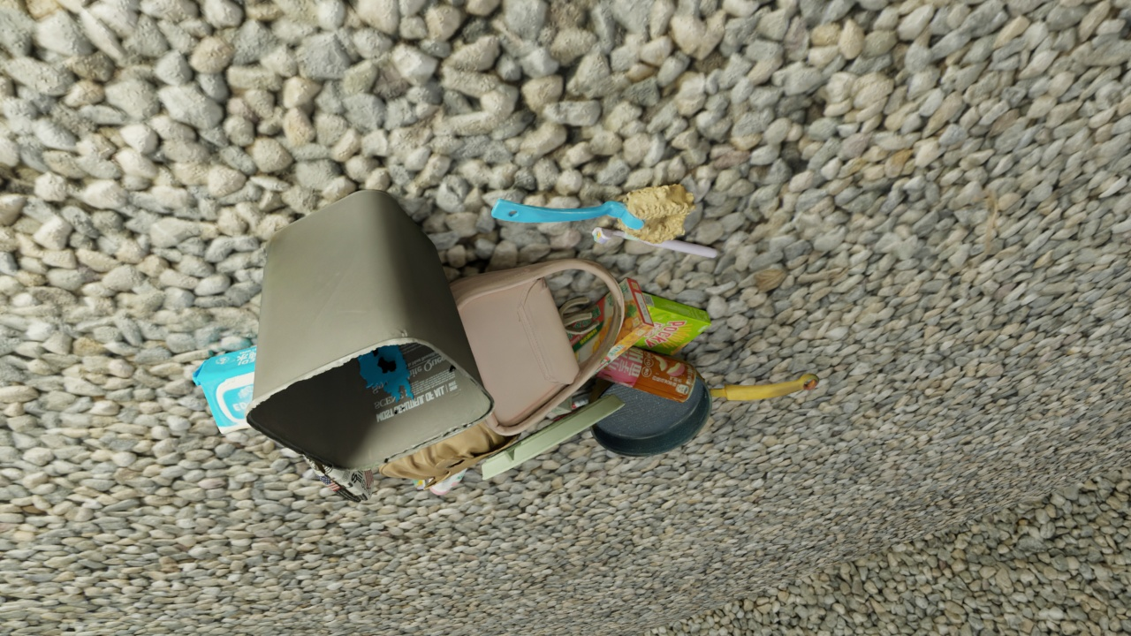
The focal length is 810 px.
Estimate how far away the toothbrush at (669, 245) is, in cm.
101.2
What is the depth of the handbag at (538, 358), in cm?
100.2
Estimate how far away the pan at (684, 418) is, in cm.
126.6
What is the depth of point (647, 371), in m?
1.147
